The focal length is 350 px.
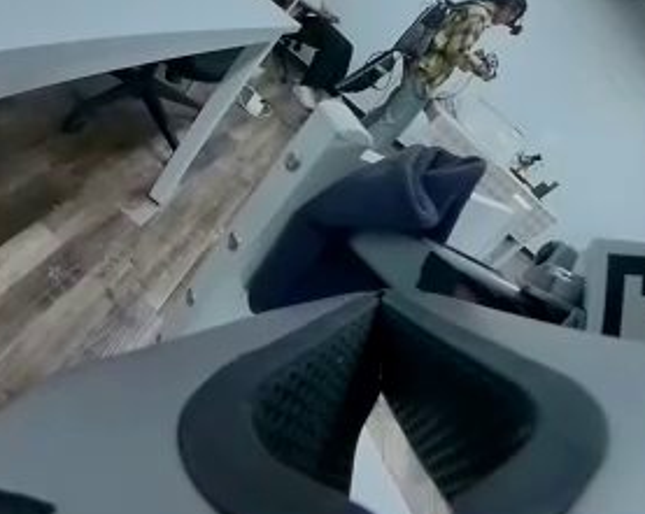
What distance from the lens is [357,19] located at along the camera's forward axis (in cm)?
256.1

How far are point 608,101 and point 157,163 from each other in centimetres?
385.4

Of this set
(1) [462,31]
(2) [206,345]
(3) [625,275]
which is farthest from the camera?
(1) [462,31]

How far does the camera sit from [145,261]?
972 mm

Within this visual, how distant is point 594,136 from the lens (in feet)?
9.14

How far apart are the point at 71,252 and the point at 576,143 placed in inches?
154.64

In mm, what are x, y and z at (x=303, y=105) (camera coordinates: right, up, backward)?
(-160, 1087, -2407)

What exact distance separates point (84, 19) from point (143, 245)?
849mm

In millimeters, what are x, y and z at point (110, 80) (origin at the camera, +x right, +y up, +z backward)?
(-899, 652, -1230)

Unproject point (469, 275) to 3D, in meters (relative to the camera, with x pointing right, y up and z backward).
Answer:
(0.067, -0.011, -0.158)

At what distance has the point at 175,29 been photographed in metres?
0.32

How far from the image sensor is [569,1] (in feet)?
6.82

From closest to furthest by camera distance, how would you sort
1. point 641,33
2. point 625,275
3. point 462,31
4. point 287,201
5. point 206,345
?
point 206,345 → point 625,275 → point 287,201 → point 462,31 → point 641,33

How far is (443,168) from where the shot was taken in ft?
0.56

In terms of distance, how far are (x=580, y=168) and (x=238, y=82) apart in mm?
3660

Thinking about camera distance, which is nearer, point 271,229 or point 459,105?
point 271,229

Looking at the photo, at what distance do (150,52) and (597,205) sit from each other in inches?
170.97

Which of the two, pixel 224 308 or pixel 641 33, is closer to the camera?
pixel 224 308

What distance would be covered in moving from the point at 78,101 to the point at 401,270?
4.568 feet

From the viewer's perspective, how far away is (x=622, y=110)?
8.420ft

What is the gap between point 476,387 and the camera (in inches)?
3.18

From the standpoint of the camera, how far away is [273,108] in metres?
2.07

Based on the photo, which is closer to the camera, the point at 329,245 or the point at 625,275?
the point at 625,275
